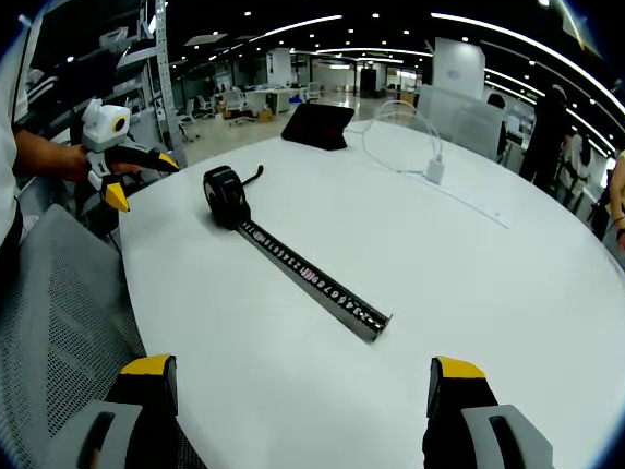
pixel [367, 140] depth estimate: 694 mm
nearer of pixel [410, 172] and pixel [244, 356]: pixel [244, 356]
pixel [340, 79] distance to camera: 5001 mm
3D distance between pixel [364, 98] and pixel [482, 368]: 5921 mm
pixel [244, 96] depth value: 4342 mm
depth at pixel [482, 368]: 156 mm
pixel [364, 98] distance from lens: 4834 mm
